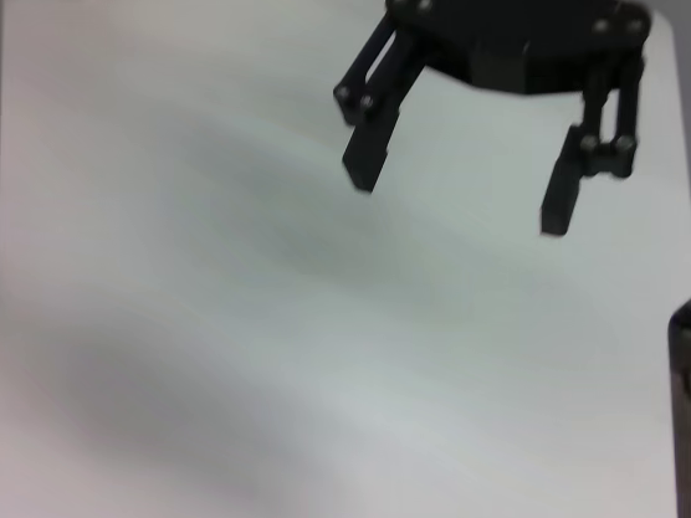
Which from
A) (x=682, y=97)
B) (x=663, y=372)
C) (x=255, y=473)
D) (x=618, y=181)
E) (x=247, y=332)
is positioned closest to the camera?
(x=255, y=473)

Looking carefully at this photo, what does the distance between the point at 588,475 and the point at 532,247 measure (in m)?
0.142

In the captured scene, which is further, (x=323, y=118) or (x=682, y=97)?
(x=682, y=97)

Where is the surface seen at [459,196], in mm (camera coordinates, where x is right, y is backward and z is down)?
(68, -453, -37)

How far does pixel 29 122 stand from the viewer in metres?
0.386

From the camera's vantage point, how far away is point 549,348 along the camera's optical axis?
393mm

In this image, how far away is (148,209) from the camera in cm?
37.1

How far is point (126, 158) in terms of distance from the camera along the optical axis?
1.278ft

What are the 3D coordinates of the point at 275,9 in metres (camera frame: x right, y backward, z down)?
(-0.049, -0.532, -0.175)

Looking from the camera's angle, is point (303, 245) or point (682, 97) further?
point (682, 97)

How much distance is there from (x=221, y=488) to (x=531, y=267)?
224 millimetres

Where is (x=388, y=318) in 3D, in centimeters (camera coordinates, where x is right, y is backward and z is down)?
(2.1, -37.1, 2.9)

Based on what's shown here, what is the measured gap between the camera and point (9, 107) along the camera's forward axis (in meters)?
0.389

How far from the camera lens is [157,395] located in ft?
1.001

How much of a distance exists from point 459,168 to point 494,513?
0.224 meters

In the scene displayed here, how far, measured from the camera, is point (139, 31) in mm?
466

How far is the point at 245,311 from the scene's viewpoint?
0.347 metres

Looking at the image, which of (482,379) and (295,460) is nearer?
(295,460)

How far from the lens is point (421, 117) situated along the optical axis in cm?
49.8

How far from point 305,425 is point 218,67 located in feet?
0.812

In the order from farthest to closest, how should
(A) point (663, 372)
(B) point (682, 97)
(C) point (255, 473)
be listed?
1. (B) point (682, 97)
2. (A) point (663, 372)
3. (C) point (255, 473)

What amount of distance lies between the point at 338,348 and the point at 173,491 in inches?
4.02

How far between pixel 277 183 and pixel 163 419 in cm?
15.9
